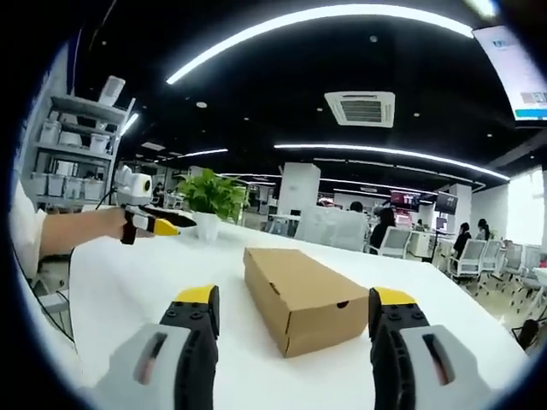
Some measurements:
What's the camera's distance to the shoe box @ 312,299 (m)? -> Looks like 0.223 m.
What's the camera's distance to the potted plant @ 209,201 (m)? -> Looks like 0.756 m.
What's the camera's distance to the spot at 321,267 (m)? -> Looks like 0.370 m.
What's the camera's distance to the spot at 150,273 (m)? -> Looks like 0.337 m.
